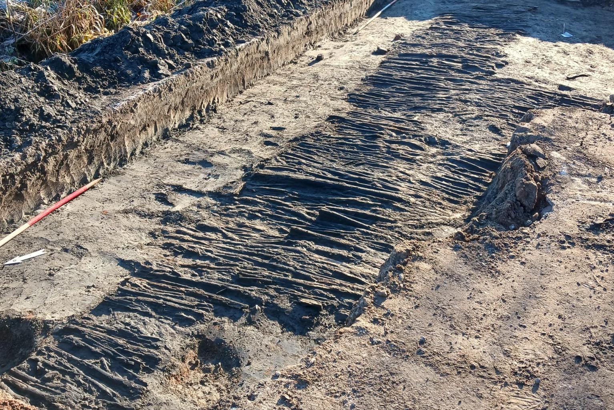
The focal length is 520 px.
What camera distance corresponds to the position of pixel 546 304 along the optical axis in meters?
3.25

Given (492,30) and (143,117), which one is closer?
(143,117)

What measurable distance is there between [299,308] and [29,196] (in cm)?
279

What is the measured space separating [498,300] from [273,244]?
1810 mm

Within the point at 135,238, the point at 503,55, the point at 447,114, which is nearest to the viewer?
the point at 135,238

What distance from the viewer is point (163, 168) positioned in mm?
5402

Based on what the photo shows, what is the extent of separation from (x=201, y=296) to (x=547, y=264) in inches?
97.0

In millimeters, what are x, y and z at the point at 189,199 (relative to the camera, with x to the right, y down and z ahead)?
(-1108, -51, 4898)

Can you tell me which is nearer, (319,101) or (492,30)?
(319,101)

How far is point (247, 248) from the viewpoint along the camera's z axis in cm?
425

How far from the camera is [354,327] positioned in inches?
128

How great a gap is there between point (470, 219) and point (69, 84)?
426 centimetres

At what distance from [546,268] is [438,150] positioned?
2.29 meters

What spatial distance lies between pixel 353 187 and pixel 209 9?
3.94 meters

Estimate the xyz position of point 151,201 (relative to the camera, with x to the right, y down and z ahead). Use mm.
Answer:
(-1468, -28, 4883)

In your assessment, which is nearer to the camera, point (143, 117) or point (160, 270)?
point (160, 270)

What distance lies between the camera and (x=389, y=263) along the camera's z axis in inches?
153

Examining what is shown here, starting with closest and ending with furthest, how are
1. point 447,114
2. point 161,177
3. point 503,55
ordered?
1. point 161,177
2. point 447,114
3. point 503,55

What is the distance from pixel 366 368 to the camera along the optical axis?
295 cm

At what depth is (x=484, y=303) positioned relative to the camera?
10.9 feet

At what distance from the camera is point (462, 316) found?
10.6 feet

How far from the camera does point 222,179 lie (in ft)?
16.9

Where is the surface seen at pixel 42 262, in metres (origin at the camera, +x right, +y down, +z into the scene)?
(-2.13, 0.47, 4.16)
